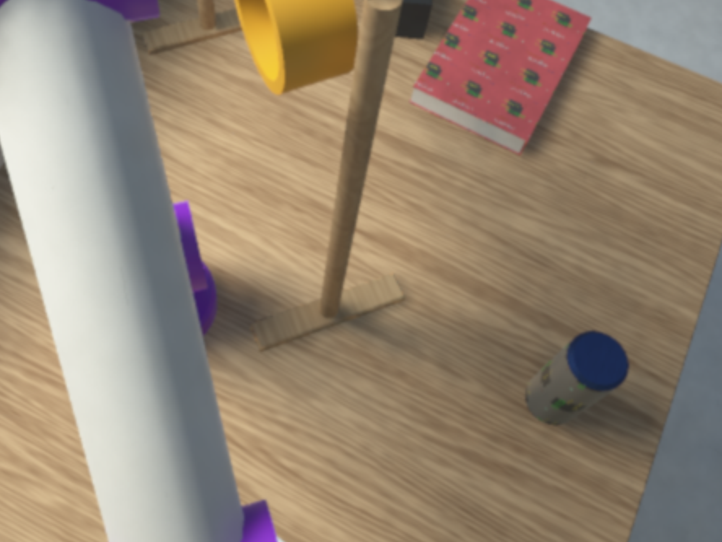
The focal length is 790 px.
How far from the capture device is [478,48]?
0.94 m

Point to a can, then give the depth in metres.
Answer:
[578, 378], 0.680 metres

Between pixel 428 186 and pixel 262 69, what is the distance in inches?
16.29

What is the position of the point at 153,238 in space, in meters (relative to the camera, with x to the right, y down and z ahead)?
(-0.085, -0.013, 0.320)

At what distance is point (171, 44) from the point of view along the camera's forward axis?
36.51 inches

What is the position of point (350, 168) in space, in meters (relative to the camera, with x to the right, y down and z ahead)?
(-0.007, -0.070, 0.539)

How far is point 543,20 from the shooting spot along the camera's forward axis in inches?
38.23

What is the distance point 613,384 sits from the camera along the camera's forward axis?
0.68m

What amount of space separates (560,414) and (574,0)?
4.598ft

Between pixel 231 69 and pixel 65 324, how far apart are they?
670mm

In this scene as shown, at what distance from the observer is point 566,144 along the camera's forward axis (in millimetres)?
936

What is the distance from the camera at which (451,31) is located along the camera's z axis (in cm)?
95.0

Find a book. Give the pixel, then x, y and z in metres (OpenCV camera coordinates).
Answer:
(500, 62), at (0.165, -0.247, 0.937)

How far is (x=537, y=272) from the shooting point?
2.834 feet

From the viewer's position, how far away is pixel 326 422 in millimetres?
775
